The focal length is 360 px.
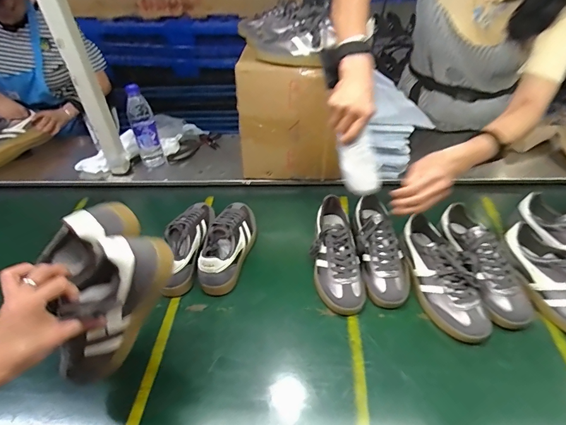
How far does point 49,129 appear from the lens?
1.06m

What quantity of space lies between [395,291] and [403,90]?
661mm

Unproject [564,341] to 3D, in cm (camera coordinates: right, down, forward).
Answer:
(48.7, 22.4, 62.8)

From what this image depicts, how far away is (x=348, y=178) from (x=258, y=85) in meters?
0.31

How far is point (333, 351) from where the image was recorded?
0.63 meters

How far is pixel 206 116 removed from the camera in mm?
1914

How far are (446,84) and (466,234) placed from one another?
18.00 inches

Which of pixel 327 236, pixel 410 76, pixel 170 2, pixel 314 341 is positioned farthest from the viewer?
pixel 170 2

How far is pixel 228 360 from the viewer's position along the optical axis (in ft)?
2.06

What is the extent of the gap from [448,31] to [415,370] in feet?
2.33

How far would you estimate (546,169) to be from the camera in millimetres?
1022

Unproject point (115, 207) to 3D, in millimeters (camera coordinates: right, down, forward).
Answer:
(-227, -6, 493)

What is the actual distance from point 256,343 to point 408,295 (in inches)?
11.55

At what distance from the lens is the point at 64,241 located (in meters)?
0.50

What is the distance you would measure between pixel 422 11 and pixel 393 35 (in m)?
1.58

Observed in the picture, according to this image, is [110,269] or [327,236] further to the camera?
[327,236]

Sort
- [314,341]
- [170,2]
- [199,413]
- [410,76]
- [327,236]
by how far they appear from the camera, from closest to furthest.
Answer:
[199,413], [314,341], [327,236], [410,76], [170,2]

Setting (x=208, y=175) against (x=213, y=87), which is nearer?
(x=208, y=175)

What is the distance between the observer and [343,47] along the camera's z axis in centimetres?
63.8

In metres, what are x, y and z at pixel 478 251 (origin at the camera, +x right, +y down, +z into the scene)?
(0.366, 0.073, 0.679)

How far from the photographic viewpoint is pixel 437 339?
664 mm

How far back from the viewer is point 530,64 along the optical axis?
0.74m

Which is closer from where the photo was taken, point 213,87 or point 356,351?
point 356,351
